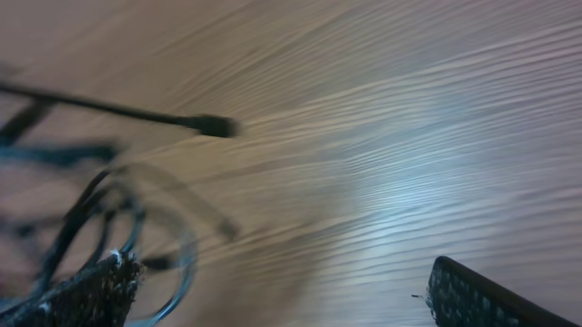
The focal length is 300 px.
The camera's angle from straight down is 28 degrees.
